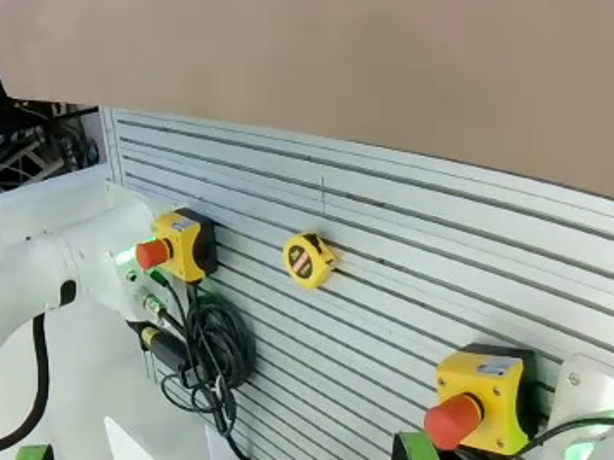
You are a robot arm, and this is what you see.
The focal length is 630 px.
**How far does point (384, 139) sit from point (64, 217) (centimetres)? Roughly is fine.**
184 cm.

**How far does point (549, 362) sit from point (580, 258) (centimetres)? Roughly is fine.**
10 cm.

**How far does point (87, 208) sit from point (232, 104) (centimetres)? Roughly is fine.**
172 cm.

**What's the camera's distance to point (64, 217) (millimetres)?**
2024 mm.

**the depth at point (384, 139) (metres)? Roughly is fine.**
0.40 m.

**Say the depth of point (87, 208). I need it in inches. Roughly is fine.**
82 in.

